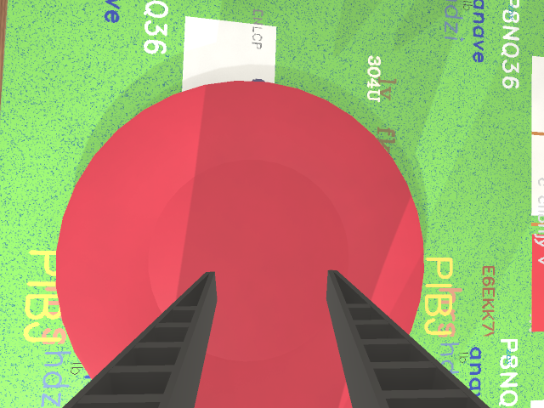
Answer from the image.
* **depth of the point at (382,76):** 26.4cm
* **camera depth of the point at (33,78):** 22.8cm
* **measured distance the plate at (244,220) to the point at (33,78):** 18.6cm
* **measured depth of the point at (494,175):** 27.5cm
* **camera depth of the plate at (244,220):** 24.0cm
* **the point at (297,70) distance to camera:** 25.4cm
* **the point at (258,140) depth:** 24.0cm
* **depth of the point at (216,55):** 24.6cm
